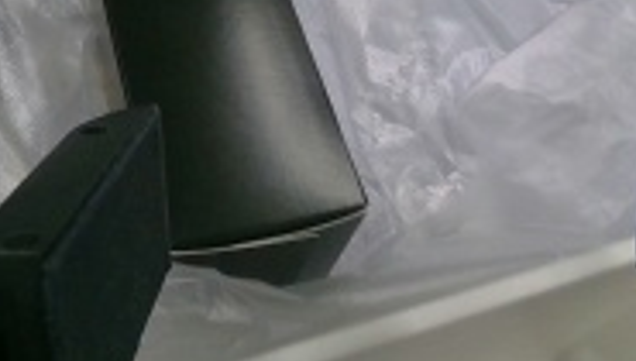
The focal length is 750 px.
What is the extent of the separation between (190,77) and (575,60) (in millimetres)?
101

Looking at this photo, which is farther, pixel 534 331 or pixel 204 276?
pixel 534 331

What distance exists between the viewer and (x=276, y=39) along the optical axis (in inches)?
7.49

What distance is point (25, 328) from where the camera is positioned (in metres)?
0.07

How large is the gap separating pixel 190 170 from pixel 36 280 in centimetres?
10.5

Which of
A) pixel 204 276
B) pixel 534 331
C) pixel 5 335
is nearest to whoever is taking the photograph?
pixel 5 335

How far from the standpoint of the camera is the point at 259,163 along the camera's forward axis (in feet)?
0.57

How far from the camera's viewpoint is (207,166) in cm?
17.1

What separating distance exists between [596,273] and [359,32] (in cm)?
11.8

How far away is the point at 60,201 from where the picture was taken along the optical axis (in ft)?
0.24

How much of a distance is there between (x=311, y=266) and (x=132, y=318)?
108 mm

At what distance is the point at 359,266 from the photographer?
0.22m

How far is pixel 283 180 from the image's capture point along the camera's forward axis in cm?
17.3

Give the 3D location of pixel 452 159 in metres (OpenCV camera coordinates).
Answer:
(0.042, -0.007, 0.231)

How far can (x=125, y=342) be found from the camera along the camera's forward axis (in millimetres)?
85

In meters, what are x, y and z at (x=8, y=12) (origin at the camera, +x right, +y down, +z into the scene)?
(-0.095, -0.052, 0.228)

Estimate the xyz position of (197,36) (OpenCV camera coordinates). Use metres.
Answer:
(-0.030, -0.036, 0.186)

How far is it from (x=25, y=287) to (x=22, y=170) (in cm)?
14.9

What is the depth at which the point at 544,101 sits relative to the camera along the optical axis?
0.20 m

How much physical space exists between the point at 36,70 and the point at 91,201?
165 mm

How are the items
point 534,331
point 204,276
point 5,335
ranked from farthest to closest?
point 534,331 → point 204,276 → point 5,335

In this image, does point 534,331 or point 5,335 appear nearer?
point 5,335
